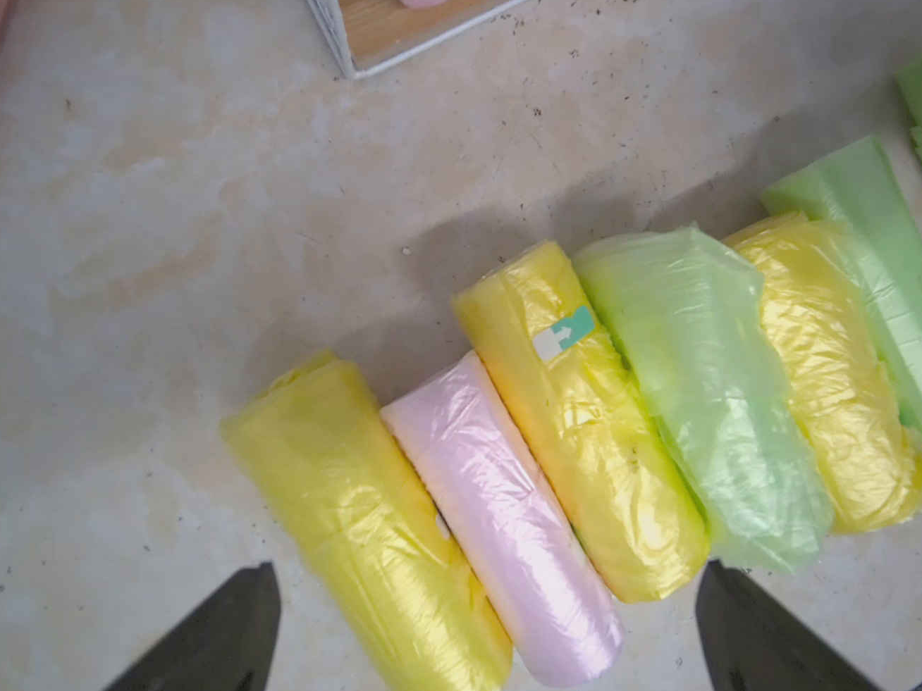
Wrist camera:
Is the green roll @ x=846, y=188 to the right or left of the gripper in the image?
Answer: right
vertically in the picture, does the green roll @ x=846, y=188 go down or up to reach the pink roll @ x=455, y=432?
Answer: down
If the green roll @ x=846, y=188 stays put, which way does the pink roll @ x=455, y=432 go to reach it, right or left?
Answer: right
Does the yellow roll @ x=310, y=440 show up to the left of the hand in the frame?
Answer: yes
